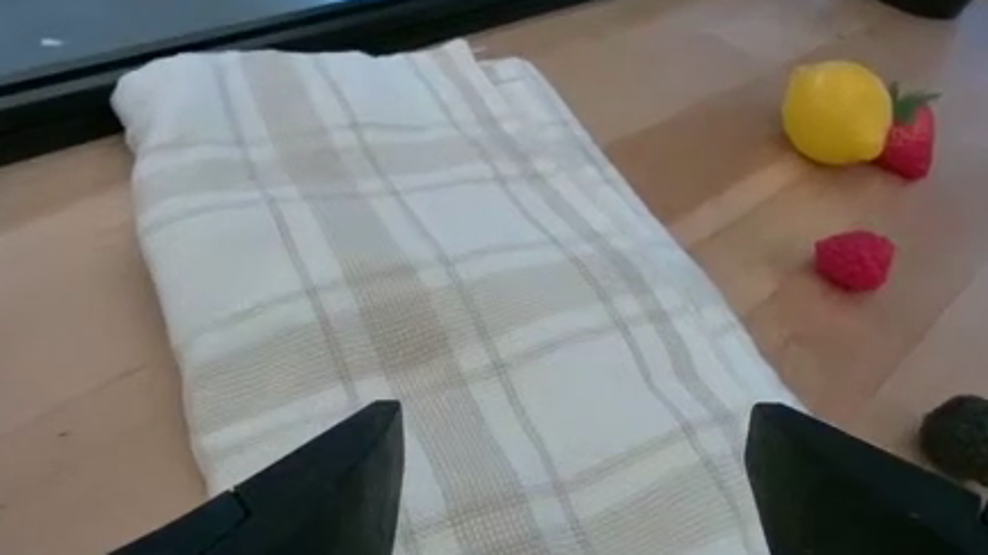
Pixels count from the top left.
Robot self-check: advance 17 centimetres in gripper direction; still short of the dark berry at 973,437?
no
Across and up/down, how far is the dark berry at 973,437 from where the TCP is pointing? In cm, please.
right: 13.9 centimetres, down: 6.1 centimetres
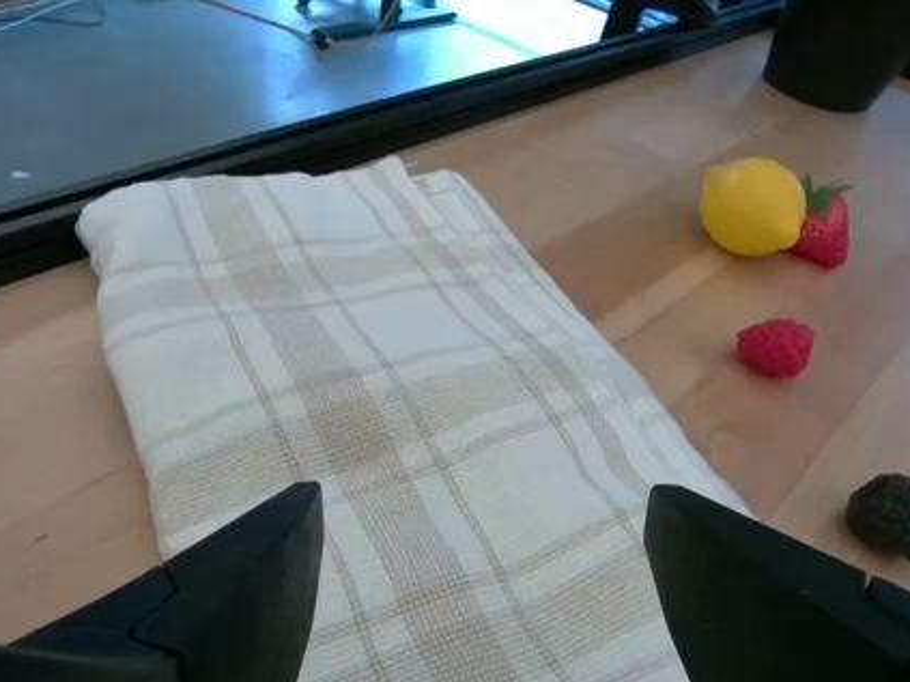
Robot self-check: advance 60 centimetres in gripper direction; still short of the lemon?
no
Across and up/down, how far is the blackberry from where the TCP is pointing? In cm, please.
right: 14.8 centimetres, down: 5.9 centimetres
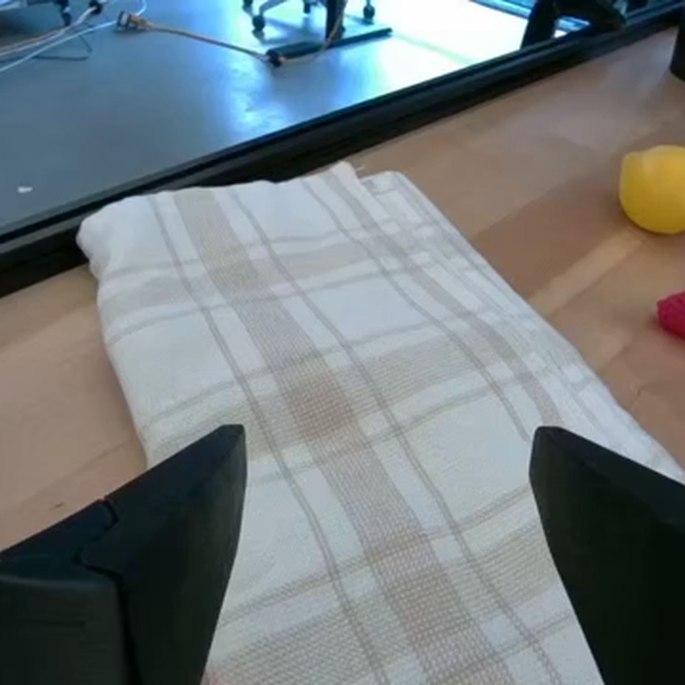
Robot self-check: advance 4 centimetres in gripper direction; still short of the cloth at 341,402?
yes
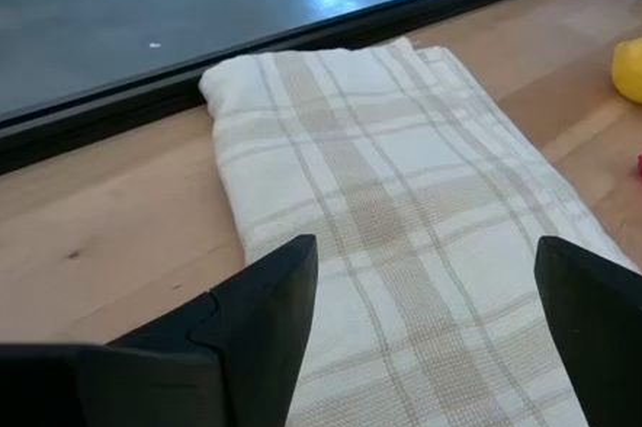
Robot self-check: advance 7 centimetres in gripper direction; still short of the checked cloth at 385,186?
yes
